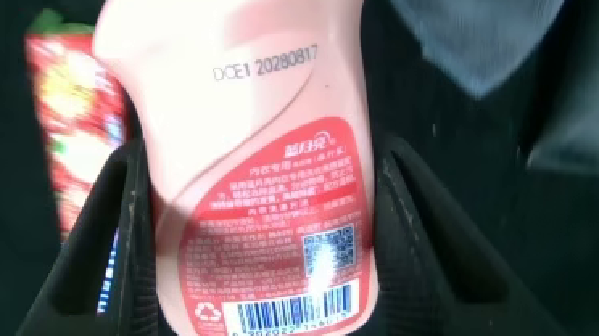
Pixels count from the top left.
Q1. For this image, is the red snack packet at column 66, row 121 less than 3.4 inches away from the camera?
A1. Nope.

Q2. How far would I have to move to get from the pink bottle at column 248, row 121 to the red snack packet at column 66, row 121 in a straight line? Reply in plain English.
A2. That's roughly 4.4 inches.

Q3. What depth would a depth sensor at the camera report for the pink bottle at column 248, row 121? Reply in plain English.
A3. Depth: 3.6 inches.

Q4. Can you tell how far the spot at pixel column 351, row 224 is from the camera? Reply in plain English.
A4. Close to 4.2 inches.

